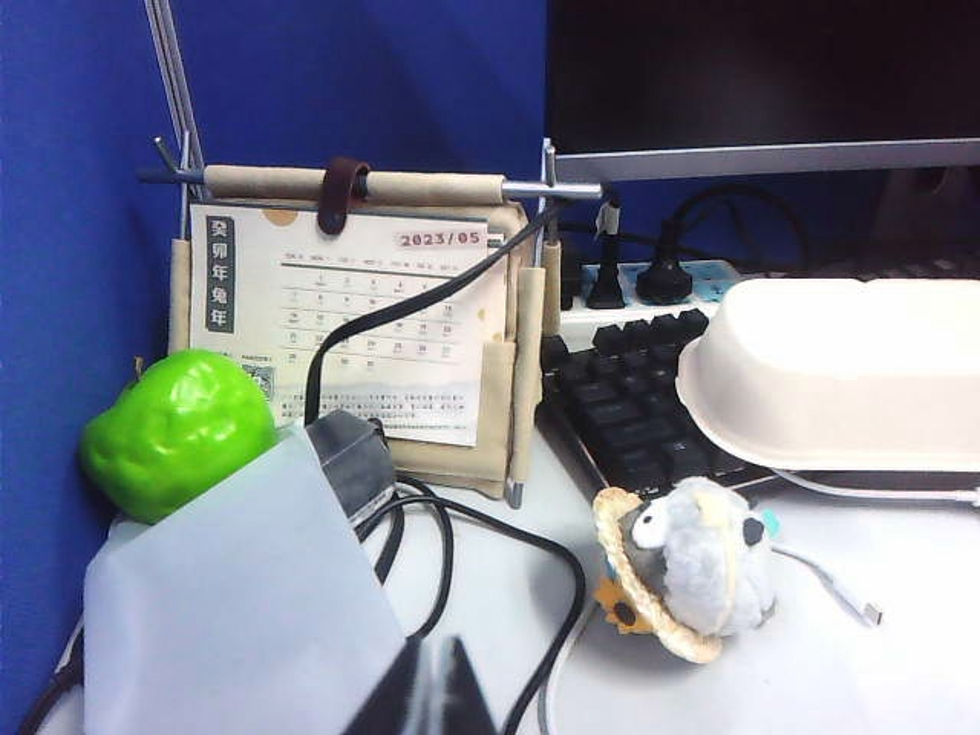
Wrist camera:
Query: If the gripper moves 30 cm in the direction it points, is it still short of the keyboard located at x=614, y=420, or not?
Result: no
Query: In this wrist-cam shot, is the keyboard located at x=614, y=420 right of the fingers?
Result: yes
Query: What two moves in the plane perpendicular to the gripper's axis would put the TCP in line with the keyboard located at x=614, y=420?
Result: right 6.4 cm / down 11.7 cm
